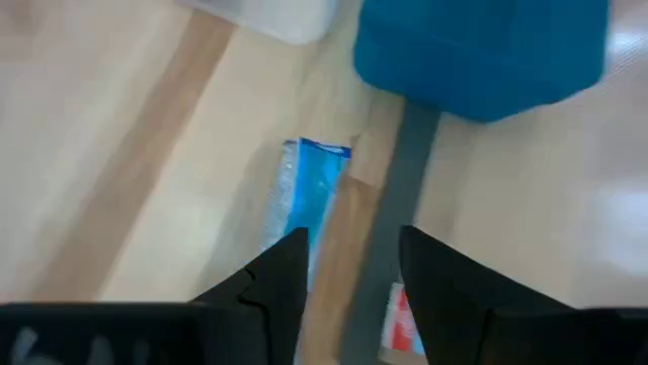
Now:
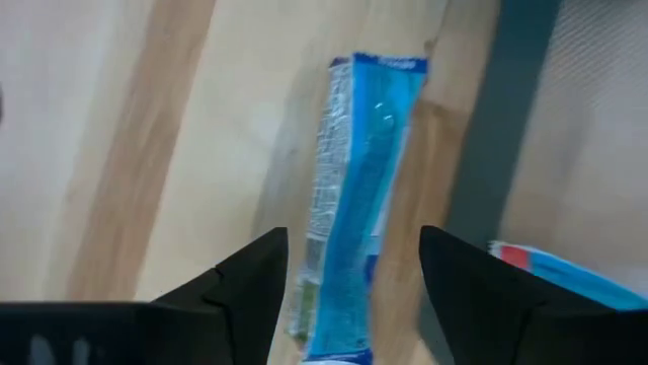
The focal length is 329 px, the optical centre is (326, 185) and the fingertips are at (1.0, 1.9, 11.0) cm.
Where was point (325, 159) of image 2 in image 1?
[273, 211]
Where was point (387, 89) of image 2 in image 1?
[321, 165]
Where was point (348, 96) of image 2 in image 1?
[294, 166]
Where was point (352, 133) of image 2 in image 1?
[295, 193]
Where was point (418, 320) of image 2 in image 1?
[337, 352]
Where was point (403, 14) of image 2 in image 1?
[337, 117]
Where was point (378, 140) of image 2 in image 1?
[313, 200]
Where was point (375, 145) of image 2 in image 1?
[311, 204]
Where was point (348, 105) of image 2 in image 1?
[294, 173]
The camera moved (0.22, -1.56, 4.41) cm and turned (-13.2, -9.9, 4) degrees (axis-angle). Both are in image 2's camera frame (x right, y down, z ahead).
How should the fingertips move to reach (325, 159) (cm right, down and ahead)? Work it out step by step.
In image 1: (273, 211)
Lens distortion: small
Without the rotation = (273, 211) rotated by (13.2, 9.9, -4) degrees = (330, 136)
Disparity in y = 136 - 159 = -23 px
Pixels from centre = 136 - 185 = -49 px
Depth = (focal length * move down - pixels from centre * move ahead) / disparity = (329 * (-1.56) - (-49) * 4.41) / (-23) = (-513.24 - (-216.09)) / (-23) = -297.15 / (-23) = 12.9 cm
Right of the camera = (x - centre x) * depth / focal length = (325 - 326) * 12.9 / 329 = 0.0 cm
Down from the camera = (y - centre y) * depth / focal length = (159 - 185) * 12.9 / 329 = -1.0 cm
From the fingertips = (right, down, depth) - fingertips = (0.0, -1.0, 12.9) - (1.0, 1.9, 11.0) = (-1.0, -2.9, 1.9) cm
Would closing now pinch that exact spot? no
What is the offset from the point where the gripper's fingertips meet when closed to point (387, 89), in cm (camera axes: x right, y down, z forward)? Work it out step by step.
In image 1: (321, 165)
Lens distortion: small
Without the rotation = (321, 165) rotated by (13.2, 9.9, -4) degrees = (375, 84)
Disparity in x = 375 - 387 = -12 px
Pixels from centre = 375 - 326 = 49 px
Depth = (focal length * move right - pixels from centre * move ahead) / disparity = (329 * 0.22 - 49 * 4.41) / (-12) = (72.38 - 216.09) / (-12) = -143.71 / (-12) = 12.0 cm
Right of the camera = (x - centre x) * depth / focal length = (387 - 326) * 12.0 / 329 = 2.2 cm
Down from the camera = (y - centre y) * depth / focal length = (89 - 185) * 12.0 / 329 = -3.5 cm
From the fingertips = (right, down, depth) - fingertips = (2.2, -3.5, 12.0) - (1.0, 1.9, 11.0) = (1.2, -5.4, 1.0) cm
Would closing now pinch that exact spot? no
